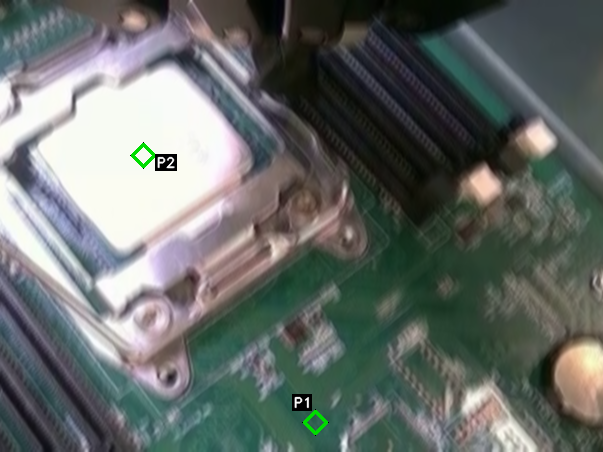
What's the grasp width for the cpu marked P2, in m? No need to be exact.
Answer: 0.04 meters.
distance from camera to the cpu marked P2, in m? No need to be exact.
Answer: 0.15 meters.
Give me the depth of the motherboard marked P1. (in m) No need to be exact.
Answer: 0.14 meters.
